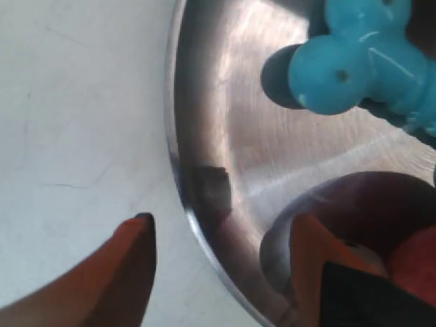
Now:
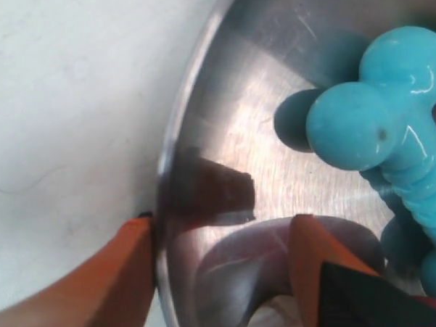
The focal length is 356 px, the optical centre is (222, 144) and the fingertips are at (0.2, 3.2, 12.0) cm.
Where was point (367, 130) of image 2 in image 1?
[326, 77]
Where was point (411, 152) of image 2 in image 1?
[392, 79]
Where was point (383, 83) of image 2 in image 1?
[340, 28]
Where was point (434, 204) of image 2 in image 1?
out of view
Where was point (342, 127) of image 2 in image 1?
[308, 79]
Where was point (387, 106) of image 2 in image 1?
[343, 47]
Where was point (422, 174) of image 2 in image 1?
[417, 97]
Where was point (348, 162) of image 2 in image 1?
[327, 110]
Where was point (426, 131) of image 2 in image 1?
[401, 53]
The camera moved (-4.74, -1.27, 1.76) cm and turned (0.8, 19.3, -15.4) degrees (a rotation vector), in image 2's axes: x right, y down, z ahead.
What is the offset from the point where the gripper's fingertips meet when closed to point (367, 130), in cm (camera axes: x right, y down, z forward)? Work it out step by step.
In image 1: (326, 77)
Lens distortion: small
With the camera's turn undone = (326, 77) rotated by (-0.8, -19.3, 15.4) degrees = (217, 98)
Disparity in x = 217 - 367 = -150 px
Pixels from centre = 217 - 222 = -5 px
Depth = (focal length · move right - pixels from centre · move ahead) / disparity = (356 · (-4.74) - (-5) · 1.76) / (-150) = (-1687.44 - (-8.8)) / (-150) = -1678.64 / (-150) = 11.2 cm
Right of the camera = (x - centre x) · depth / focal length = (367 - 222) · 11.2 / 356 = 4.6 cm
Down from the camera = (y - centre y) · depth / focal length = (130 - 144) · 11.2 / 356 = -0.4 cm
From the fingertips = (right, down, depth) - fingertips = (4.6, -0.4, 11.2) - (0.2, 3.2, 12.0) = (4.4, -3.6, -0.8) cm
Is that point where the fingertips would close? no
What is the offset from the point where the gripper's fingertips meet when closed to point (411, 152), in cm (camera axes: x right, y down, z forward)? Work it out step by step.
In image 1: (392, 79)
Lens distortion: small
With the camera's turn undone = (392, 79) rotated by (-0.8, -19.3, 15.4) degrees = (271, 118)
Disparity in x = 271 - 411 = -140 px
Pixels from centre = 271 - 222 = 49 px
Depth = (focal length · move right - pixels from centre · move ahead) / disparity = (356 · (-4.74) - 49 · 1.76) / (-140) = (-1687.44 - 86.24) / (-140) = -1773.68 / (-140) = 12.7 cm
Right of the camera = (x - centre x) · depth / focal length = (411 - 222) · 12.7 / 356 = 6.7 cm
Down from the camera = (y - centre y) · depth / focal length = (152 - 144) · 12.7 / 356 = 0.3 cm
From the fingertips = (right, down, depth) - fingertips = (6.7, 0.3, 12.7) - (0.2, 3.2, 12.0) = (6.5, -2.9, 0.7) cm
Is that point where the fingertips would close? no
